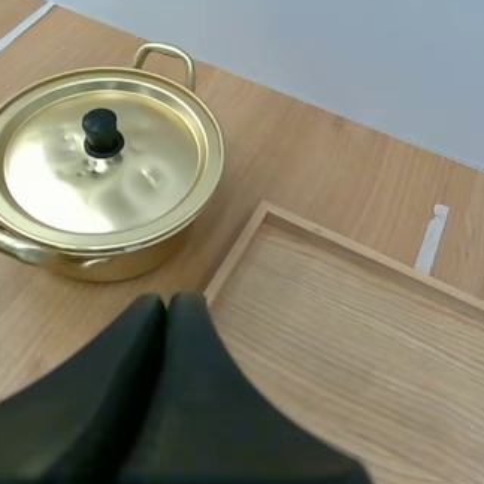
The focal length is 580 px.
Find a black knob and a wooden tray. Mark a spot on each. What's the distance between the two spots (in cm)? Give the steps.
Black knob: at (103, 138), depth ≈ 38.1 cm
Wooden tray: at (472, 410), depth ≈ 36.6 cm
Gap in the image plane ≈ 29.5 cm
Depth gap = 38.1 - 36.6 = 1.5 cm
Total distance = sqrt(gap in the image plane^2 + depth gap^2) = sqrt(29.5^2 + 1.5^2) = 29.5 cm
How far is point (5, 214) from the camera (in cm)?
35.5
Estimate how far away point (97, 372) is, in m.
0.08
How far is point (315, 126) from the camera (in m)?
0.54
